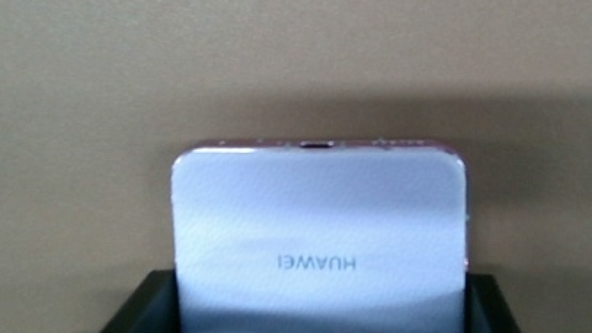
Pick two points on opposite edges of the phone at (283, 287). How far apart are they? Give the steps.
Actual size ≈ 7.1 cm
Edges: (179, 287), (463, 287)
Apparent size = 463 - 179 = 284 px
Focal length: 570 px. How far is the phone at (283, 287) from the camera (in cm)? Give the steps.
Depth = focal length * actual size / apparent size = 570 * 7.1 / 284 = 14.2 cm
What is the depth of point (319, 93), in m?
0.154
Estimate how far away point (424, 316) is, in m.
0.140
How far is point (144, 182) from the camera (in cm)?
15.6
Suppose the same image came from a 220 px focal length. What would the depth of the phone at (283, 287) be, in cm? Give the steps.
Depth = focal length * actual size / apparent size = 220 * 7.1 / 284 = 5.5 cm
